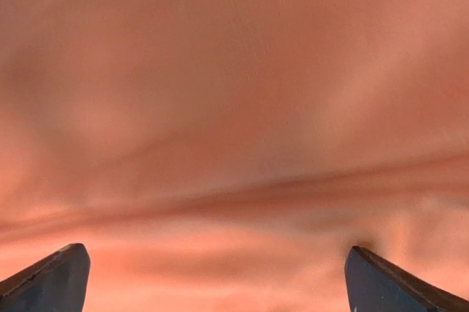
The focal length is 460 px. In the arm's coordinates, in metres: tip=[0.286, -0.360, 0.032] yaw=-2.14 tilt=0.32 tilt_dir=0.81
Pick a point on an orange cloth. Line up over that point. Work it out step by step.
Orange cloth: pixel (217, 100)
Going straight down, the gripper lands at: (229, 228)
Gap right in the image ≈ -0.007 m
Gap up in the image ≈ 0.046 m
Image right, in the arm's axes = (cos(yaw), sin(yaw)) = (cos(-2.14), sin(-2.14)) = (-0.539, -0.842)
Image up, in the arm's axes = (-sin(yaw), cos(yaw)) = (0.842, -0.539)
Move = gap right * image right + gap up * image up = -0.007 * (-0.539, -0.842) + 0.046 * (0.842, -0.539) = (0.043, -0.019) m
Target = tip + move = (0.286, -0.360) + (0.043, -0.019) = (0.329, -0.379) m
Length of the move = sqrt(0.043^2 + (-0.019)^2) = 0.047 m
Already lined up (within 0.02 m)? 0.047 >= 0.02, so no
